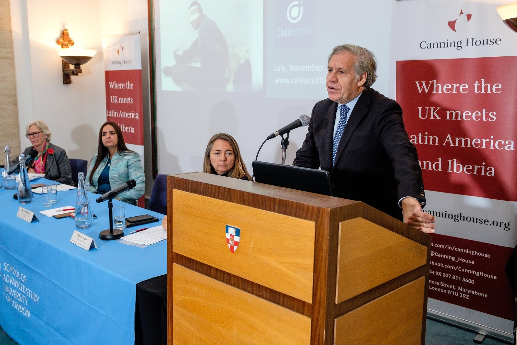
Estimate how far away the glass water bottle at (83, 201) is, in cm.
260.9
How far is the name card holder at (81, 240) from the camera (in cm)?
228.9
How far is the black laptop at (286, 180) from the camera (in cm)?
138.6
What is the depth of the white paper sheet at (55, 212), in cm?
296.5
